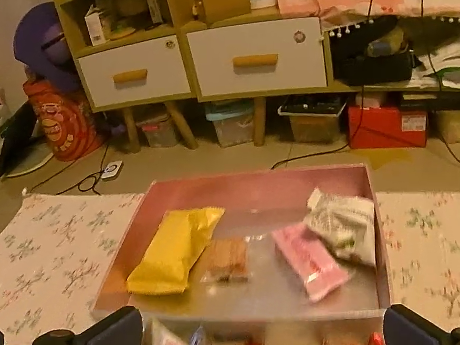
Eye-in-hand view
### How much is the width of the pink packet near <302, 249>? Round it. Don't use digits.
three centimetres

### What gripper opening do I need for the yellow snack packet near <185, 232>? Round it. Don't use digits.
five centimetres

